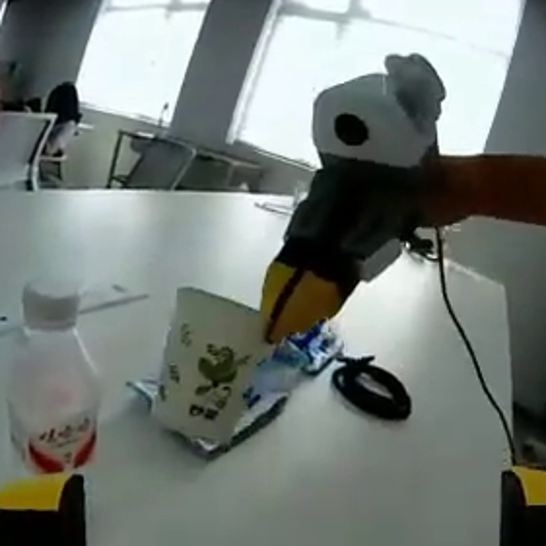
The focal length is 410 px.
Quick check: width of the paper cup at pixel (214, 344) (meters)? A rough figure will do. roughly 0.05 meters
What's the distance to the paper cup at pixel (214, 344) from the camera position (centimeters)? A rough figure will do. roughly 22 centimeters
